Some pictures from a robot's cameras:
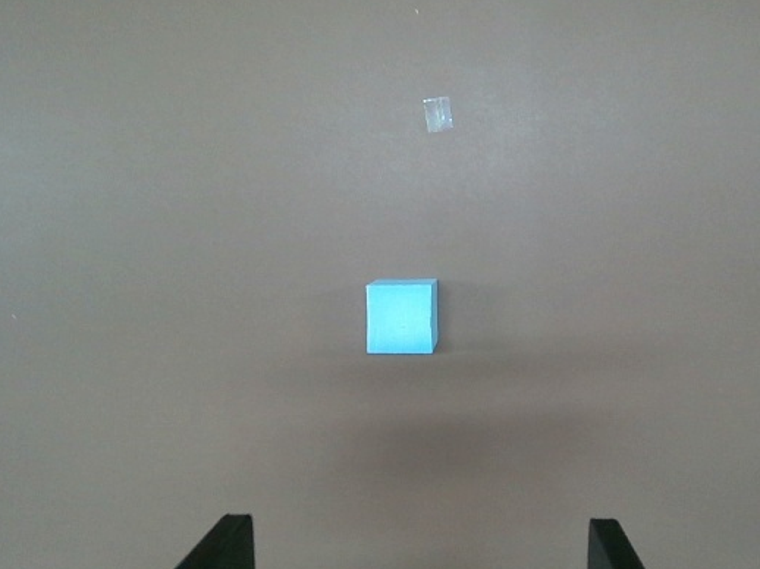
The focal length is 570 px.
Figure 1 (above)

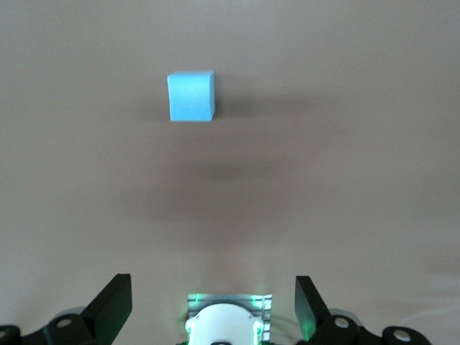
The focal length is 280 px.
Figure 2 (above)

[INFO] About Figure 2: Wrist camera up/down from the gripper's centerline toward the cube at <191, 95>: up
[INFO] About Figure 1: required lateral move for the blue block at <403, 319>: left
